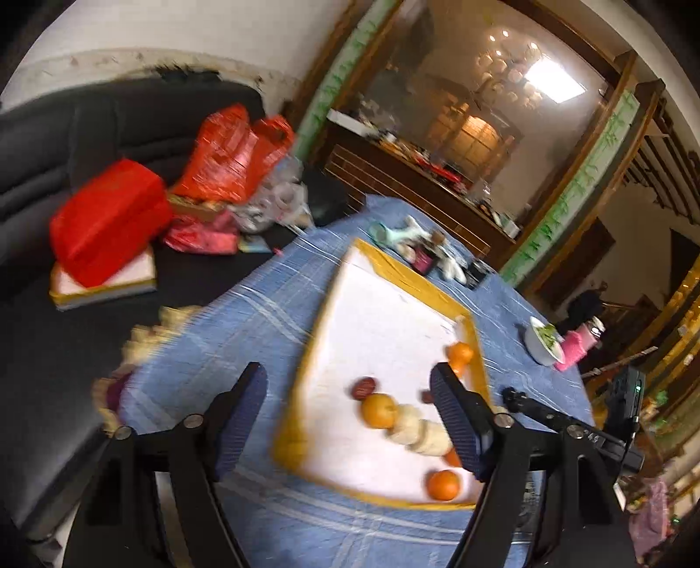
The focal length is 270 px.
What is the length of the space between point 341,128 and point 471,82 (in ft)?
2.584

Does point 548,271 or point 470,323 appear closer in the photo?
point 470,323

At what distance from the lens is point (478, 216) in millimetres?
1215

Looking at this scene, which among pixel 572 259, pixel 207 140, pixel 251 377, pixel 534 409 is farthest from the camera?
pixel 572 259

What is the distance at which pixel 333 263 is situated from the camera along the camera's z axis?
1.231 feet

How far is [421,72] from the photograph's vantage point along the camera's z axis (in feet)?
3.536

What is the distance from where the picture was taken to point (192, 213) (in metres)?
0.629

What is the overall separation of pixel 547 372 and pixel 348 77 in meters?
1.560

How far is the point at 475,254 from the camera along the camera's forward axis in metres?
1.318

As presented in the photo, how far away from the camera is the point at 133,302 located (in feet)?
1.612

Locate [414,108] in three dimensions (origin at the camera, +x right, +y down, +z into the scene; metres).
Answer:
(0.369, -1.044, 1.210)

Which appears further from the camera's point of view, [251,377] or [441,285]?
[441,285]

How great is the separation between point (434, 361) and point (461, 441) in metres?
0.286

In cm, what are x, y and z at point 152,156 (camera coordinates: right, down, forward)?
(-68.4, -48.0, 65.6)

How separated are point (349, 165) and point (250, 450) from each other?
1413 mm

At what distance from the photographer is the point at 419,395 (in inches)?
11.36

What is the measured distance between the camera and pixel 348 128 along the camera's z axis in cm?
119.7
